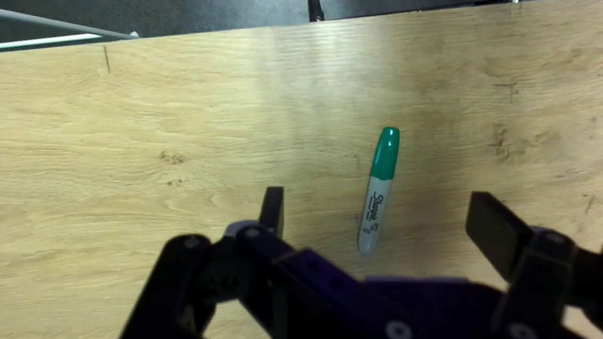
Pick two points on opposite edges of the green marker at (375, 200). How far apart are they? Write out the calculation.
Real span ~ 14.0 cm
Edges: (365, 253), (391, 127)
Apparent span = sqrt((391 - 365)**2 + (253 - 127)**2) = 129 px
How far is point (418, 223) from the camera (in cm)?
37.7
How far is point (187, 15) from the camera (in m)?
1.17
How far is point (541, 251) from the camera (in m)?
0.10
